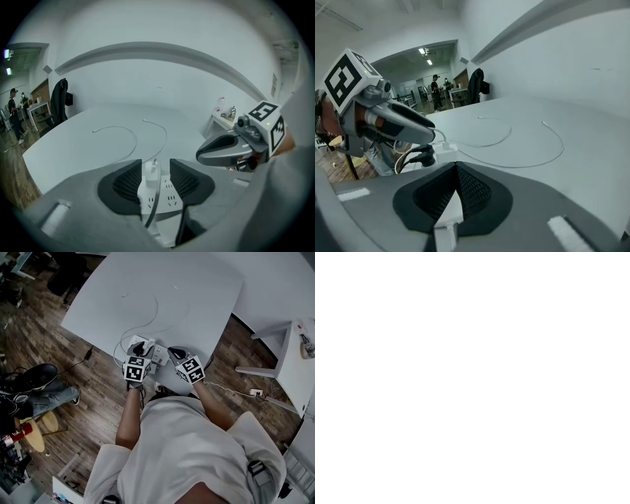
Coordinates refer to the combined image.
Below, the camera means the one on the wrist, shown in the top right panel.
depth at the spot at pixel (x=484, y=128) ... 0.43 meters
nearest to cam (the spot at pixel (x=460, y=111)|the spot at pixel (x=517, y=119)) ... the spot at pixel (x=517, y=119)
d_depth(the spot at pixel (x=399, y=51), the spot at pixel (x=500, y=54)) ... 0.41 meters
the spot at pixel (x=510, y=79) z distance from camera ... 1.32 meters
the spot at pixel (x=507, y=75) distance from lens ... 1.34 meters
